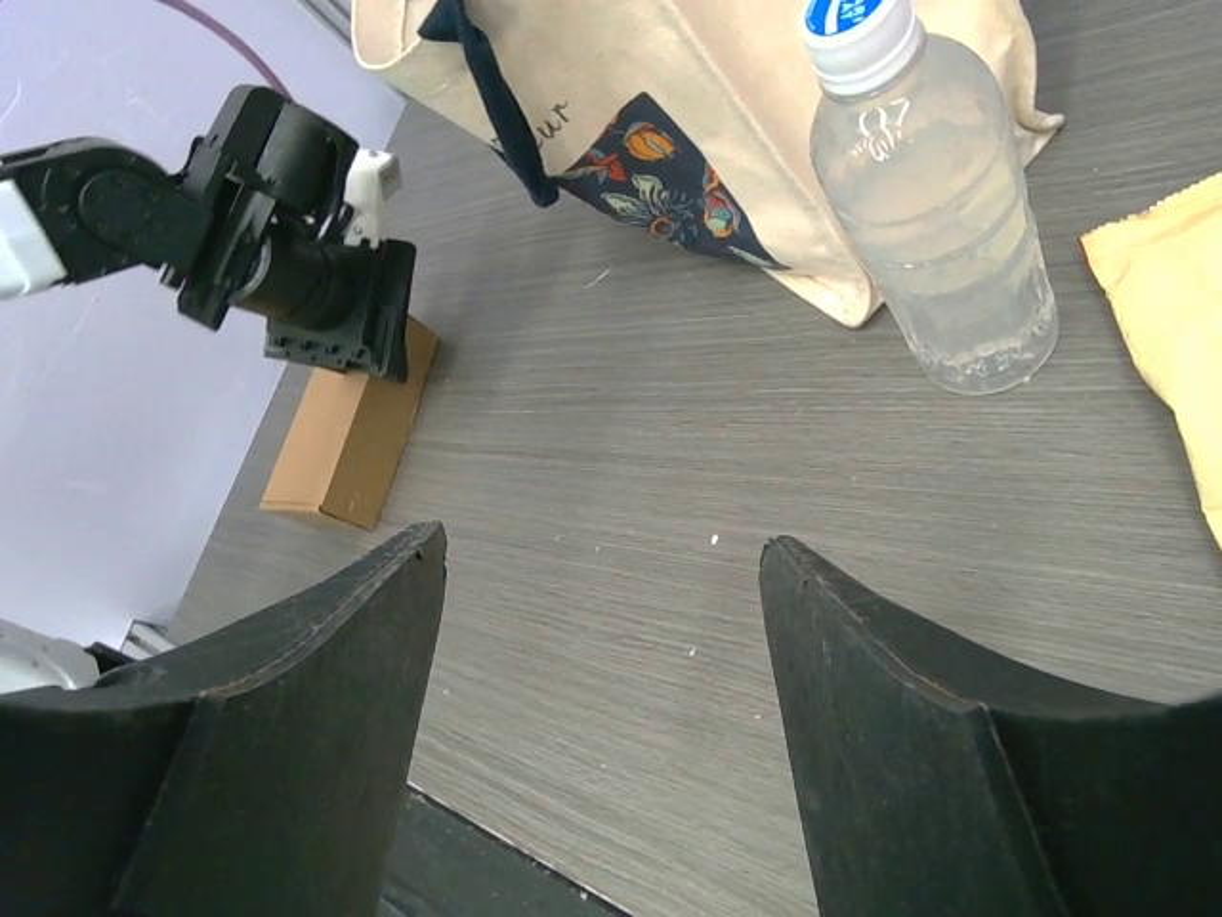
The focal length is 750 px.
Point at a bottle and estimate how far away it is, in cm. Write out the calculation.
Position in the image: (913, 144)
Opposite edges: (835, 213), (1022, 168)
Apparent size = sqrt((1022 - 835)^2 + (213 - 168)^2) = 192 px
True size ≈ 6.2 cm
Depth = focal length * true size / apparent size = 750 * 6.2 / 192 = 24.2 cm
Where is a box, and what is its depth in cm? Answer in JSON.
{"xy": [350, 430], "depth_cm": 57.2}
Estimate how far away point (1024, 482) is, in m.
0.33
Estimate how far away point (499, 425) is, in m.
0.56
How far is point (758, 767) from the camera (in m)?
0.35
